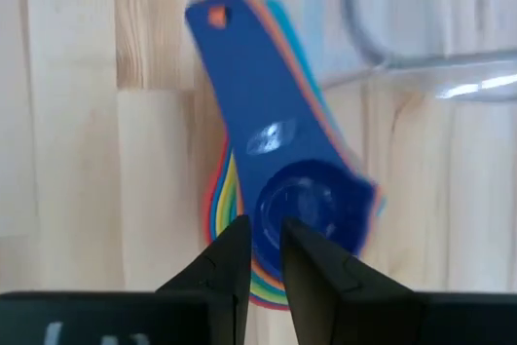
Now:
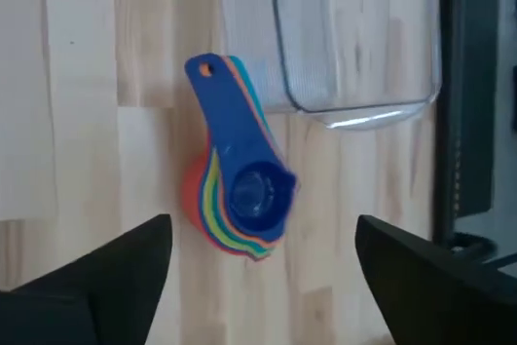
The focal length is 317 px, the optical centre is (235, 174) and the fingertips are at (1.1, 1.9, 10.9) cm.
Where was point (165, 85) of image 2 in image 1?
[182, 57]
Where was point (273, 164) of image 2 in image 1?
[332, 165]
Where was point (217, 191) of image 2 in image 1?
[235, 207]
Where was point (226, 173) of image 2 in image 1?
[248, 179]
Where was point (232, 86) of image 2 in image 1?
[261, 39]
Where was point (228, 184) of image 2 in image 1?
[252, 197]
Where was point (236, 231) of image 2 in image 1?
[267, 278]
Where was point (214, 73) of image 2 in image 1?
[232, 21]
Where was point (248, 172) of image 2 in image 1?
[290, 178]
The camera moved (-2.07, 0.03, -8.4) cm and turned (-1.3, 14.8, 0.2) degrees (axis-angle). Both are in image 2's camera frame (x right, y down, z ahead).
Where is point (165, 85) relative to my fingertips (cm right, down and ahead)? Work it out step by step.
In image 1: (182, 57)
Lens distortion: small
Without the rotation = (182, 57) rotated by (1.3, -14.8, -0.2) degrees = (90, 39)
Shift in x = 90 − 165 = -75 px
Pixels from centre = 90 − 235 = -145 px
Depth = (focal length × move right − pixels from centre × move ahead) ÷ shift = (317 × (-2.07) − (-145) × (-8.4)) ÷ (-75) = (-656.19 − 1218) ÷ (-75) = -1874.19 ÷ (-75) = 25.0 cm
Right of the camera = (x − centre x) × depth ÷ focal length = (165 − 235) × 25.0 ÷ 317 = -5.5 cm
Down from the camera = (y − centre y) × depth ÷ focal length = (85 − 174) × 25.0 ÷ 317 = -7.0 cm
Offset = (right, down, depth) − fingertips = (-5.5, -7.0, 25.0) − (1.1, 1.9, 10.9) = (-6.6, -8.9, 14.1) cm
Between the fingers? no
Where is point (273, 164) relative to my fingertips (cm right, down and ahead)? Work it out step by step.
In image 1: (332, 165)
Lens distortion: small
Without the rotation = (332, 165) rotated by (1.3, -14.8, -0.2) degrees = (247, 158)
Shift in x = 247 − 273 = -26 px
Pixels from centre = 247 − 235 = 12 px
Depth = (focal length × move right − pixels from centre × move ahead) ÷ shift = (317 × (-2.07) − 12 × (-8.4)) ÷ (-26) = (-656.19 − (-100.8)) ÷ (-26) = -555.39 ÷ (-26) = 21.4 cm
Right of the camera = (x − centre x) × depth ÷ focal length = (273 − 235) × 21.4 ÷ 317 = 2.6 cm
Down from the camera = (y − centre y) × depth ÷ focal length = (164 − 174) × 21.4 ÷ 317 = -0.7 cm
Offset = (right, down, depth) − fingertips = (2.6, -0.7, 21.4) − (1.1, 1.9, 10.9) = (1.5, -2.6, 10.5) cm
Between the fingers? no
